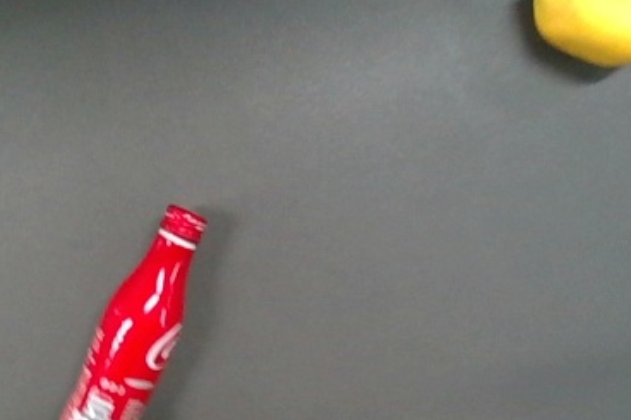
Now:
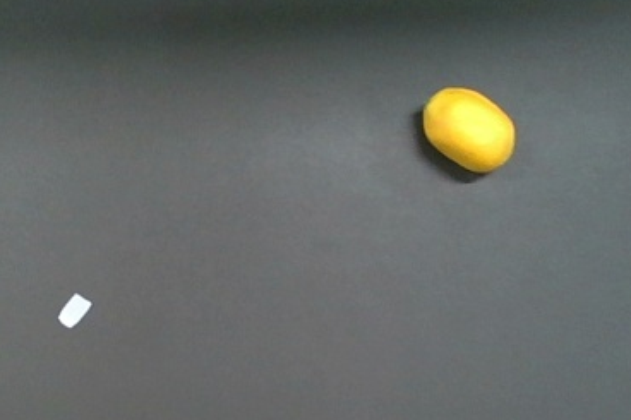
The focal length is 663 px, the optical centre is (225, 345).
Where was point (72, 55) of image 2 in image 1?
[57, 18]
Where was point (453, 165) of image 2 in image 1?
[577, 62]
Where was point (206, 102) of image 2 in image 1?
[243, 44]
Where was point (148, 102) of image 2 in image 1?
[167, 60]
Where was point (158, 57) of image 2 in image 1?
out of view
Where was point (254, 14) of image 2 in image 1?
out of view
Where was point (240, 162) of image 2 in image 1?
[301, 115]
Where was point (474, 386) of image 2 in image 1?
out of view
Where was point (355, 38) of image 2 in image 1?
out of view
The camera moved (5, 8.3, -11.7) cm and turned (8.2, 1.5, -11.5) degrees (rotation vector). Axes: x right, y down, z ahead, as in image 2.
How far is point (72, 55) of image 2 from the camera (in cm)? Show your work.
In image 1: (57, 18)
Lens distortion: small
Corrected for the turn = (57, 18) rotated by (-8.2, -1.5, 11.5) degrees = (105, 100)
Disparity in y = 100 − 55 = 45 px
Pixels from centre = 100 − 345 = -245 px
Depth = (focal length × move down − pixels from centre × move ahead) ÷ disparity = (663 × 8.3 − (-245) × (-11.7)) ÷ 45 = (5502.9 − 2866.5) ÷ 45 = 2636.4 ÷ 45 = 58.6 cm
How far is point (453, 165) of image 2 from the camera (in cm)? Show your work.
In image 1: (577, 62)
Lens distortion: small
Corrected for the turn = (577, 62) rotated by (-8.2, -1.5, 11.5) degrees = (579, 239)
Disparity in x = 579 − 453 = 126 px
Pixels from centre = 579 − 225 = 354 px
Depth = (focal length × move right − pixels from centre × move ahead) ÷ disparity = (663 × 5 − 354 × (-11.7)) ÷ 126 = (3315 − (-4141.8)) ÷ 126 = 7456.8 ÷ 126 = 59.2 cm
